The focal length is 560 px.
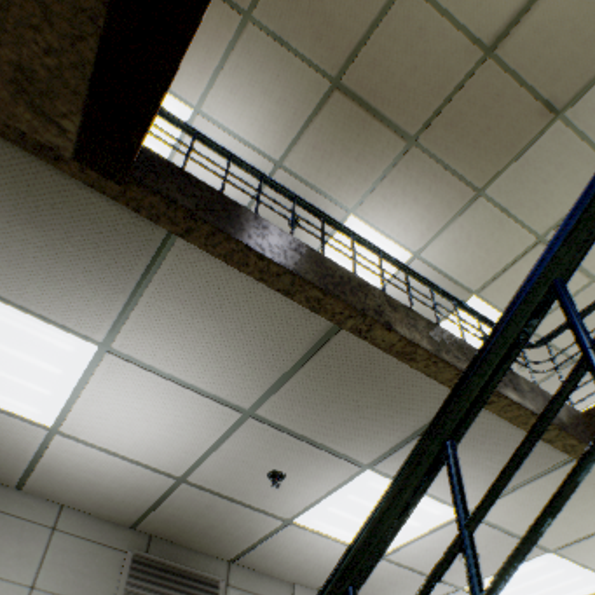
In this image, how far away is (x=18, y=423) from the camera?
12.2 ft

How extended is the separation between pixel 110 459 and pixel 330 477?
1635 millimetres

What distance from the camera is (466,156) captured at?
6226mm

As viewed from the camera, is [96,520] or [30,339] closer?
[30,339]

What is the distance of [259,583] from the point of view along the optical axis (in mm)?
4979

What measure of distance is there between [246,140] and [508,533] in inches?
180

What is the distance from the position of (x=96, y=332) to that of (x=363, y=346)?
1529mm

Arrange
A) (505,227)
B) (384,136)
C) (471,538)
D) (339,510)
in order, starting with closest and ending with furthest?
1. (471,538)
2. (339,510)
3. (384,136)
4. (505,227)

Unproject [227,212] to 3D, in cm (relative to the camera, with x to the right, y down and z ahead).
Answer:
(-34, -39, 276)

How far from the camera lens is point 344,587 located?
3.32 ft

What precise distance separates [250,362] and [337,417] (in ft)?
2.41

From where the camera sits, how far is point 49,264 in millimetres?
2875

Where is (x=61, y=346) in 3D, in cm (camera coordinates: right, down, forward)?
(-140, 30, 324)

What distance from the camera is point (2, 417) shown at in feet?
12.1

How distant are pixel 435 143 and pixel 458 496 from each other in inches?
224

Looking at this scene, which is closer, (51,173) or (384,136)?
(51,173)

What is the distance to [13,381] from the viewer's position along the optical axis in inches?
135

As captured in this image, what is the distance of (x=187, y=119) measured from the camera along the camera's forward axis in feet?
19.8

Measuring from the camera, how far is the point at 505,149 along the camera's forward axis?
20.3 feet

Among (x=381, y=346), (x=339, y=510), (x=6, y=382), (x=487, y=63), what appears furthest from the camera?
(x=487, y=63)

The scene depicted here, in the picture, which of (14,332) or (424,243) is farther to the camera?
(424,243)

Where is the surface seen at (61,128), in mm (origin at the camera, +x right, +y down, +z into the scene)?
(-918, -636, 2237)

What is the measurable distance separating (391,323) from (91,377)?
187 cm
